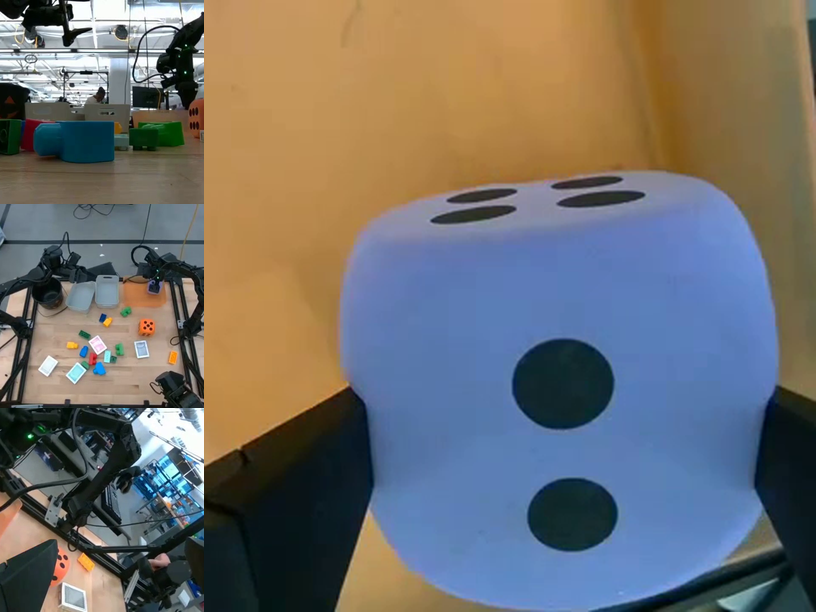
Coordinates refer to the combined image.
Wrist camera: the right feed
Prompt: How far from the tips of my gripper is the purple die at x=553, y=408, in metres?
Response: approx 0.018 m

